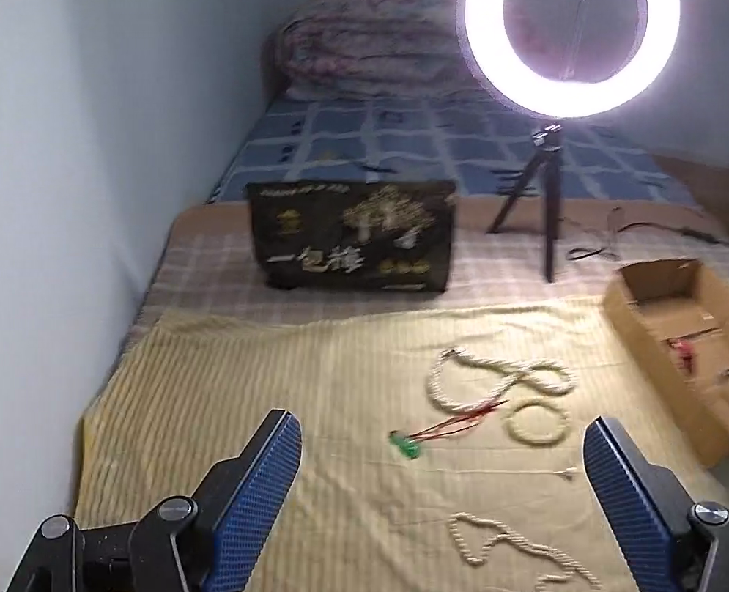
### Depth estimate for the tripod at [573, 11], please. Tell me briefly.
The depth is 38.7 cm.

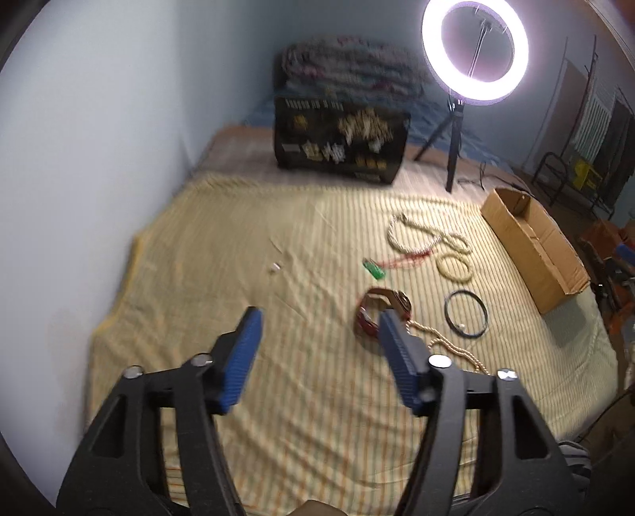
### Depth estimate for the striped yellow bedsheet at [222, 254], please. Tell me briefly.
The depth is 29.4 cm.

